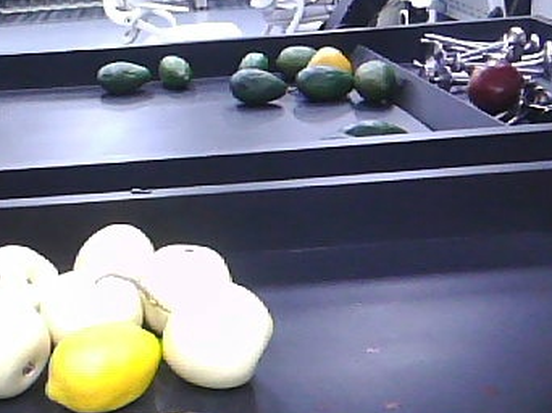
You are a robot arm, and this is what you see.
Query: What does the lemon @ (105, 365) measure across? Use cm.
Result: Just about 8.1 cm.
